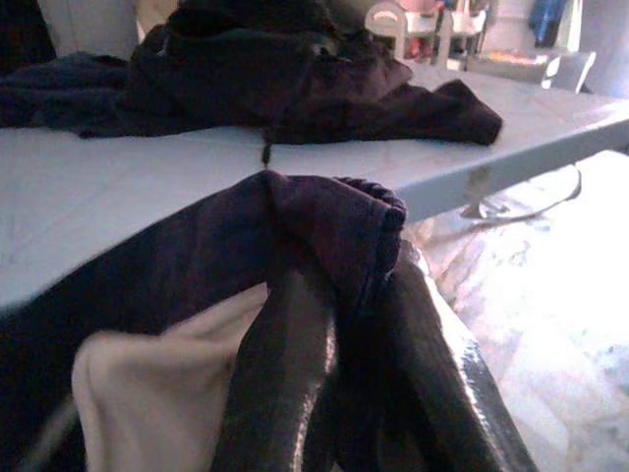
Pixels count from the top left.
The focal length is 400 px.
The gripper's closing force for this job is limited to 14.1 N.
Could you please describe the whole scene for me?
Two dark gripper fingers hold the edge of a dark piece of fabric with a pale lining or layer beside it. Behind it, more dark clothing lies in a heap on a white table. A bright, pale floor is visible to the right, and light-coloured furniture stands in the background.
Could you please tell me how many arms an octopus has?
An octopus has eight arms.
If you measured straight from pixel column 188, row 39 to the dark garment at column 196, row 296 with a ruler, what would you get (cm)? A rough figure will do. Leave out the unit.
34
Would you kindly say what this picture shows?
It shows a gripper pinching dark fabric beside a white table with a pile of dark clothes on it.
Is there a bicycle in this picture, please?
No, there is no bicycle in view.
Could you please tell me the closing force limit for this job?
The closing force is limited to 14.1 N.
